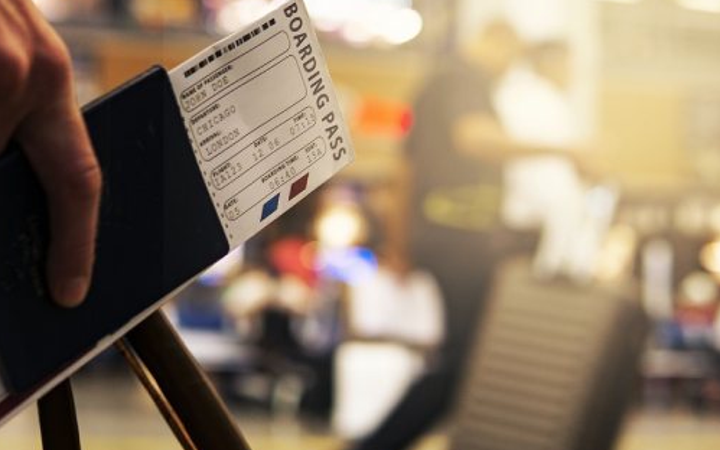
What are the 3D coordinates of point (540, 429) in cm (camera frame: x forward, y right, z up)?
(417, 59, -67)

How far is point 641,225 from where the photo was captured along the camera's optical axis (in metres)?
18.4

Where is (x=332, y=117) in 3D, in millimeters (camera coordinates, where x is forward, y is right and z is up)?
(833, -18, 70)

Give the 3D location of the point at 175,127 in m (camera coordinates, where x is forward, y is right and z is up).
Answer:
(0.77, -0.11, 0.06)

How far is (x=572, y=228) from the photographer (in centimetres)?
448

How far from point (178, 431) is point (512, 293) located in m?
3.61

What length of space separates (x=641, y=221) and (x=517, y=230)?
45.0 feet

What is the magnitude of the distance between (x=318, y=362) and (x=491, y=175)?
5.84 metres

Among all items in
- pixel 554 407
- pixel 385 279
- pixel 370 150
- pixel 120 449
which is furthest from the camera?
pixel 370 150

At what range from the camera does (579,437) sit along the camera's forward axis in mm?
4165

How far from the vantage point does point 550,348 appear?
168 inches

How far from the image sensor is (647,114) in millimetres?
17868

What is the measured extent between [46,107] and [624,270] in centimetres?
1686

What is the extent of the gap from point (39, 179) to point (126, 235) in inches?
3.5

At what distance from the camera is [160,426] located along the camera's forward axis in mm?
7769

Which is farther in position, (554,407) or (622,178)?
(622,178)

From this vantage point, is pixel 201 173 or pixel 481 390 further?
pixel 481 390

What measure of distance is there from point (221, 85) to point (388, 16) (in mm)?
16341

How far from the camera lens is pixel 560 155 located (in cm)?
437

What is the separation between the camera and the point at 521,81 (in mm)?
5481

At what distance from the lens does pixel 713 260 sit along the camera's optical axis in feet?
62.4

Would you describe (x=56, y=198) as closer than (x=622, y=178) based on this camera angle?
Yes

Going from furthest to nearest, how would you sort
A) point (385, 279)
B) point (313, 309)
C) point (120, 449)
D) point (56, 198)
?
point (313, 309), point (385, 279), point (120, 449), point (56, 198)
